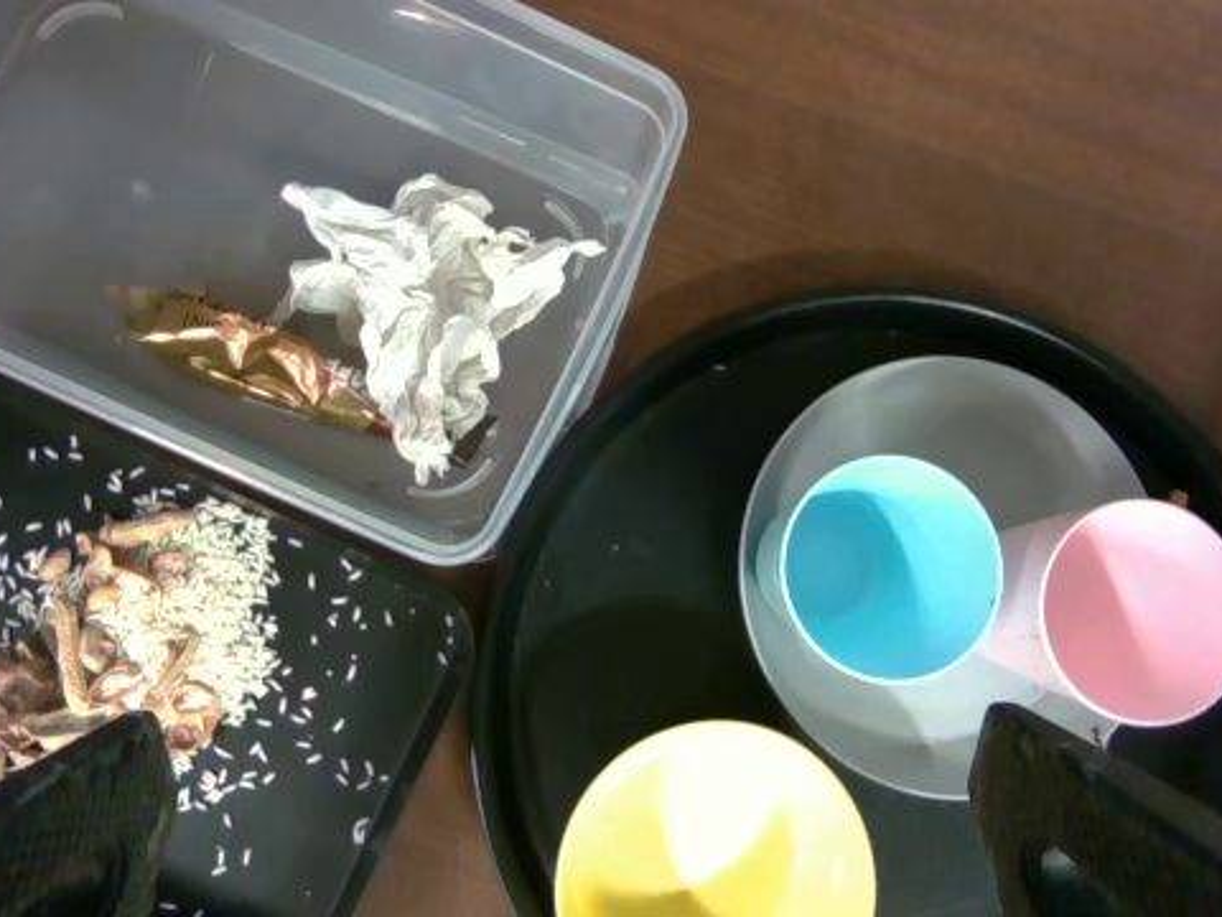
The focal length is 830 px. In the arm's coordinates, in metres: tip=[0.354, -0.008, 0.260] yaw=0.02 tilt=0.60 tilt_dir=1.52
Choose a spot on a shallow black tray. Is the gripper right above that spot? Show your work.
Shallow black tray: pixel (614, 650)
Where the gripper would land: (545, 628)
Error right in the image ≈ 0.030 m
Error up in the image ≈ -0.010 m
Image right, in the arm's axes = (cos(yaw), sin(yaw)) = (cos(0.02), sin(0.02)) = (1.000, 0.020)
Image up, in the arm's axes = (-sin(yaw), cos(yaw)) = (-0.020, 1.000)
Move = error right · image right + error up · image up = 0.030 · (1.000, 0.020) + (-0.010) · (-0.020, 1.000) = (0.030, -0.009) m
Goal = tip + move = (0.354, -0.008) + (0.030, -0.009) = (0.384, -0.017) m
Length of the move = √(0.030² + (-0.009)²) = 0.031 m
Lined up (within 0.02 m)? 0.031 ≥ 0.02, so no
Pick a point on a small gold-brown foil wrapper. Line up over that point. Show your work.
Small gold-brown foil wrapper: pixel (230, 352)
Where the gripper would land: (545, 628)
Error right in the image ≈ -0.133 m
Error up in the image ≈ 0.112 m
Image right, in the arm's axes = (cos(yaw), sin(yaw)) = (cos(0.02), sin(0.02)) = (1.000, 0.020)
Image up, in the arm's axes = (-sin(yaw), cos(yaw)) = (-0.020, 1.000)
Move = error right · image right + error up · image up = -0.133 · (1.000, 0.020) + 0.112 · (-0.020, 1.000) = (-0.135, 0.109) m
Goal = tip + move = (0.354, -0.008) + (-0.135, 0.109) = (0.219, 0.101) m
Length of the move = √((-0.135)² + 0.109²) = 0.174 m
Already lined up (within 0.02 m)? 0.174 ≥ 0.02, so no
